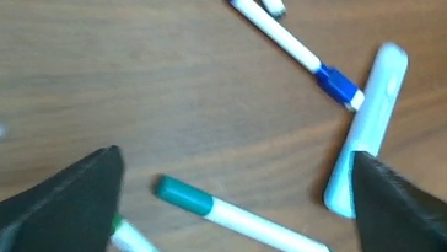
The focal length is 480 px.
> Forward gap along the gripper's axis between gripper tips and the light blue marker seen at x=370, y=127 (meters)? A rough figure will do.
0.10 m
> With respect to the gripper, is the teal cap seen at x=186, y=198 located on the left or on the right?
left
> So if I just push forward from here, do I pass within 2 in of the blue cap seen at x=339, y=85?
no
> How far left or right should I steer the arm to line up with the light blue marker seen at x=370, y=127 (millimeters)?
right by 79 mm
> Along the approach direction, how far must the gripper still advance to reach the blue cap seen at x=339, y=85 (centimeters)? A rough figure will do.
12 cm
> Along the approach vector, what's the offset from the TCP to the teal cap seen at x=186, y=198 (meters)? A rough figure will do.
0.04 m
